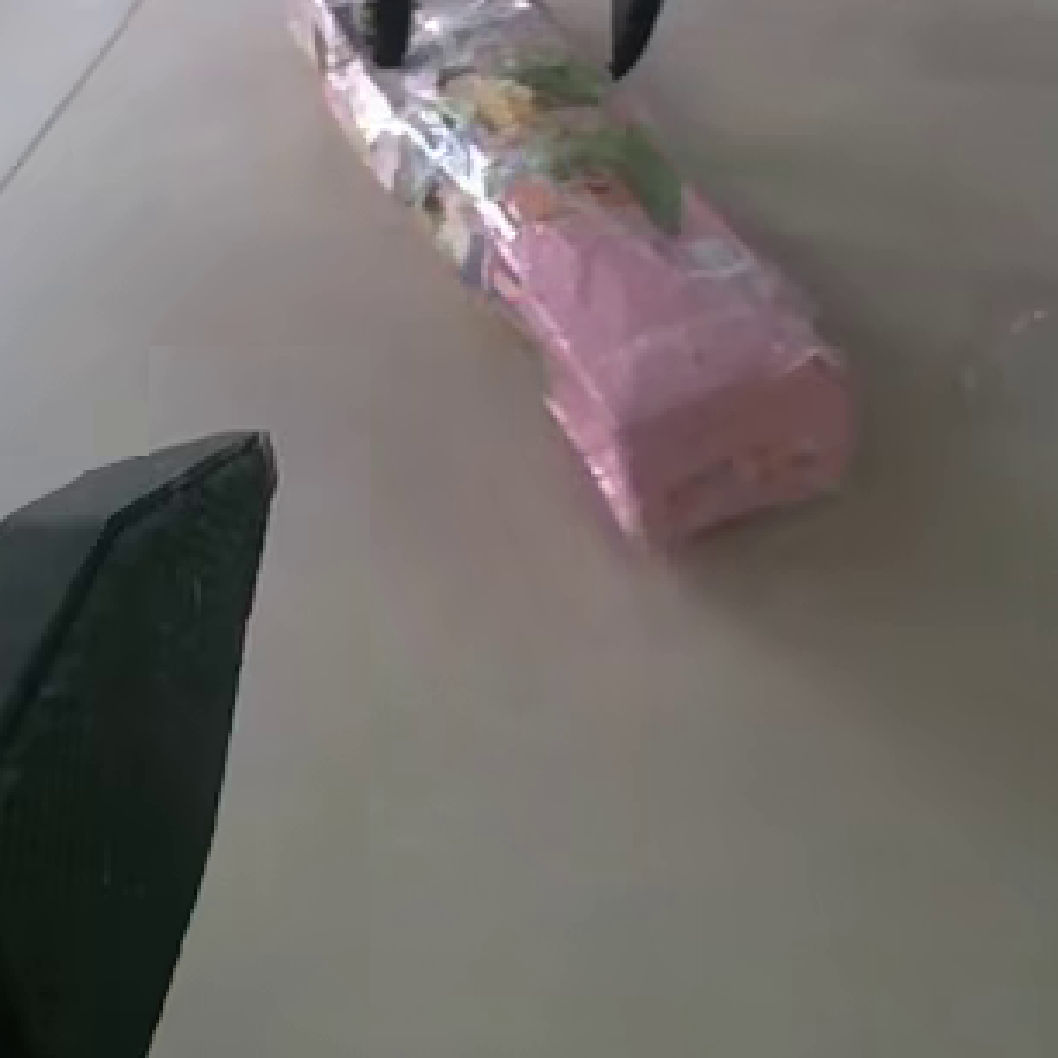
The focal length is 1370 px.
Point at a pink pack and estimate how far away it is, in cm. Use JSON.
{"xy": [696, 385], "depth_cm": 29.5}
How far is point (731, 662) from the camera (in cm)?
30.4
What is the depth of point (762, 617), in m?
0.311
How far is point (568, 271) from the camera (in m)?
0.320
